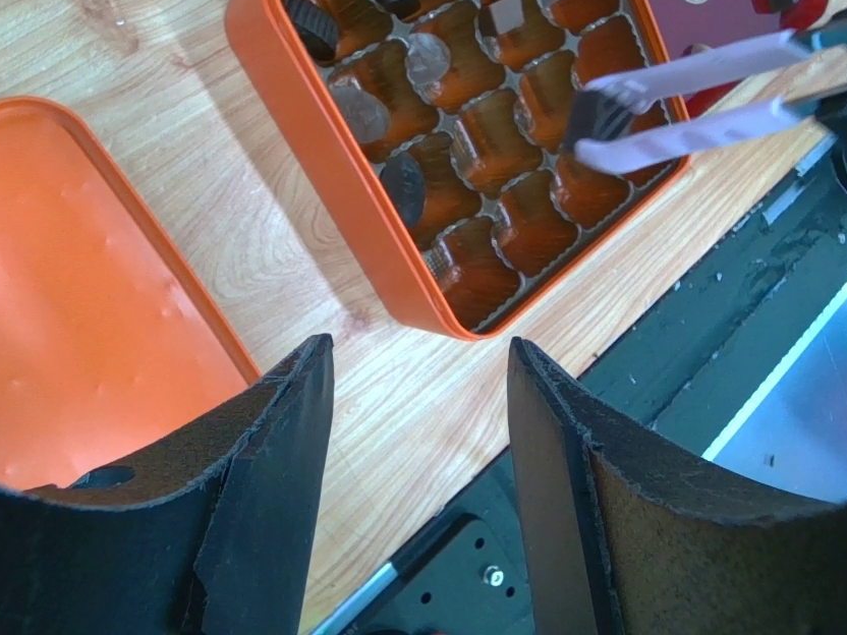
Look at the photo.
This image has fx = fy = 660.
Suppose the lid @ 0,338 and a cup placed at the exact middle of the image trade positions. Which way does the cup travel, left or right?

left

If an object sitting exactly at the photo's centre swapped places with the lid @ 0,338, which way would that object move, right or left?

left

